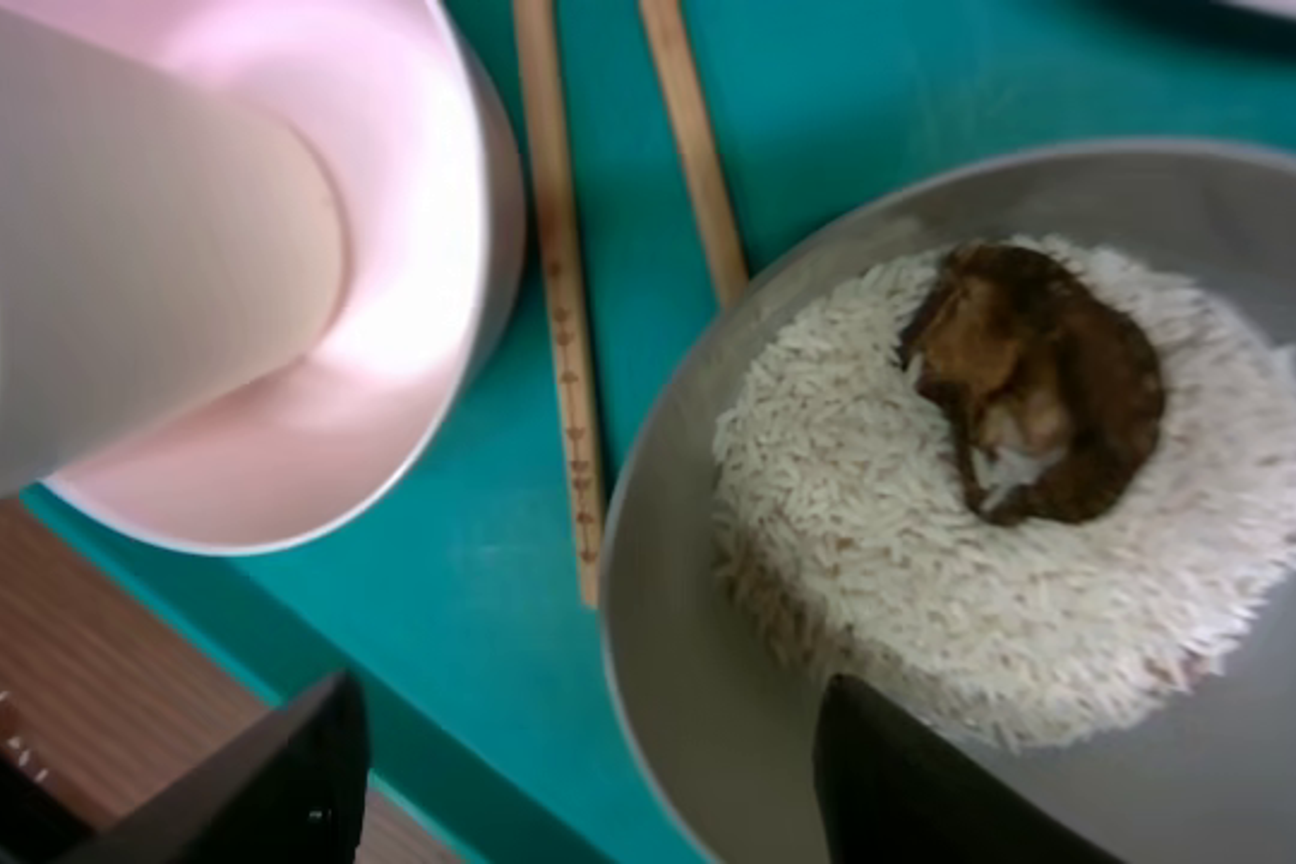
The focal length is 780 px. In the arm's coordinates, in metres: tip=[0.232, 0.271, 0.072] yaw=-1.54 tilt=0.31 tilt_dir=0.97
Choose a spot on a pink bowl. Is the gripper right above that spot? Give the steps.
Pink bowl: at (262, 469)
Where the gripper would land: (665, 539)
Error right in the picture ≈ -0.081 m
Error up in the picture ≈ 0.010 m
Picture right, in the arm's axes = (cos(yaw), sin(yaw)) = (cos(-1.54), sin(-1.54)) = (0.031, -1.000)
Picture up, in the arm's axes = (-sin(yaw), cos(yaw)) = (1.000, 0.031)
Move = error right × picture right + error up × picture up = -0.081 × (0.031, -1.000) + 0.010 × (1.000, 0.031) = (0.007, 0.081) m
New position = tip + move = (0.232, 0.271) + (0.007, 0.081) = (0.239, 0.352) m
Distance to move = √(0.007² + 0.081²) = 0.081 m
Lined up (within 0.02 m)? 0.081 ≥ 0.02, so no
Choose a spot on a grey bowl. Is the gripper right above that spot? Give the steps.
Grey bowl: at (1227, 783)
Where the gripper would land: (665, 539)
Error right in the picture ≈ 0.102 m
Error up in the picture ≈ -0.038 m
Picture right, in the arm's axes = (cos(yaw), sin(yaw)) = (cos(-1.54), sin(-1.54)) = (0.031, -1.000)
Picture up, in the arm's axes = (-sin(yaw), cos(yaw)) = (1.000, 0.031)
Move = error right × picture right + error up × picture up = 0.102 × (0.031, -1.000) + (-0.038) × (1.000, 0.031) = (-0.035, -0.103) m
New position = tip + move = (0.232, 0.271) + (-0.035, -0.103) = (0.197, 0.168) m
Distance to move = √((-0.035)² + (-0.103)²) = 0.109 m
Lined up (within 0.02 m)? 0.109 ≥ 0.02, so no
